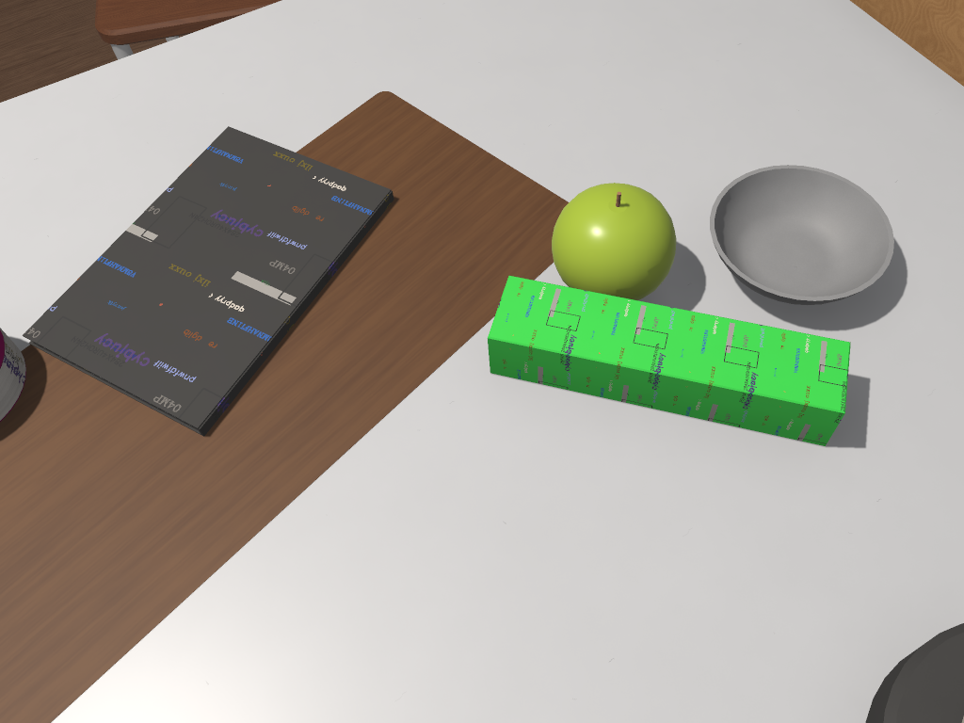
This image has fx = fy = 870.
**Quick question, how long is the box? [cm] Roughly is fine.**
20

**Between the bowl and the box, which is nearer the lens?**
box

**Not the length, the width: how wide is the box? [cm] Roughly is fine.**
6

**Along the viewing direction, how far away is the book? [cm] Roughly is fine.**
57

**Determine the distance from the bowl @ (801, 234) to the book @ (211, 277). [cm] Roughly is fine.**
39

